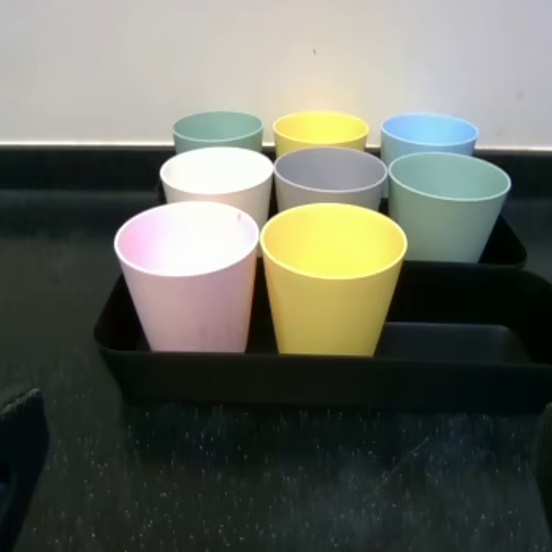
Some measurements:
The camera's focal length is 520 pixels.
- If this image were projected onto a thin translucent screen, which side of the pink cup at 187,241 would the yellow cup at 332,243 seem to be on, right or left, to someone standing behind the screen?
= left
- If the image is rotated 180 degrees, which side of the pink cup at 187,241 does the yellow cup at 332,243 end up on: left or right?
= left
